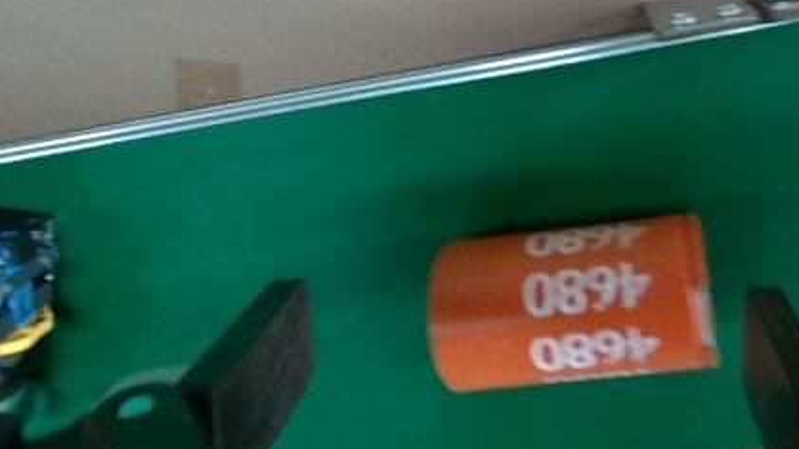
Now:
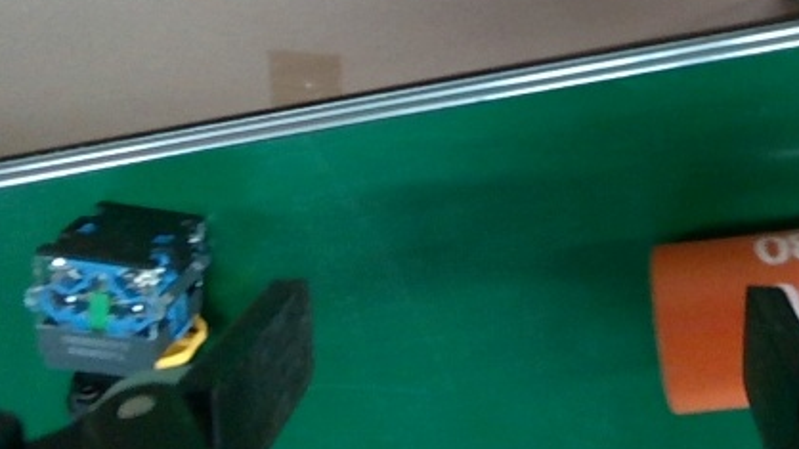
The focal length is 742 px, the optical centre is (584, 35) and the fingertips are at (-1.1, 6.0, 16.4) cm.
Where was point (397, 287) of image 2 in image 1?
[232, 280]
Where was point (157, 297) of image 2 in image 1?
out of view
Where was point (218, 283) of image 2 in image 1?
[70, 277]
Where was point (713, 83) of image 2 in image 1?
[525, 91]
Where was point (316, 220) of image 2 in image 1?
[151, 218]
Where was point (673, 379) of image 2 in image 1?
[446, 360]
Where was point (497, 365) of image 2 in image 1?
[328, 353]
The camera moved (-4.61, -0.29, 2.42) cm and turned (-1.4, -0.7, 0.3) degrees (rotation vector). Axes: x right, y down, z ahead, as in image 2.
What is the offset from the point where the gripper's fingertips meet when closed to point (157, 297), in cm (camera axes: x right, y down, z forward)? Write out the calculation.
Same point in image 1: out of view, so can't triangulate
Depth by eye ≈ 20.8 cm
Right of the camera = (x − centre x) × depth ÷ focal length = (157 − 584) × 20.8 ÷ 742 = -12.0 cm
Down from the camera = (y − centre y) × depth ÷ focal length = (297 − 35) × 20.8 ÷ 742 = 7.3 cm
Offset = (right, down, depth) − fingertips = (-12.0, 7.3, 20.8) − (-1.1, 6.0, 16.4) = (-10.9, 1.3, 4.4) cm
If I closed now, would that point be between the fingertips? no
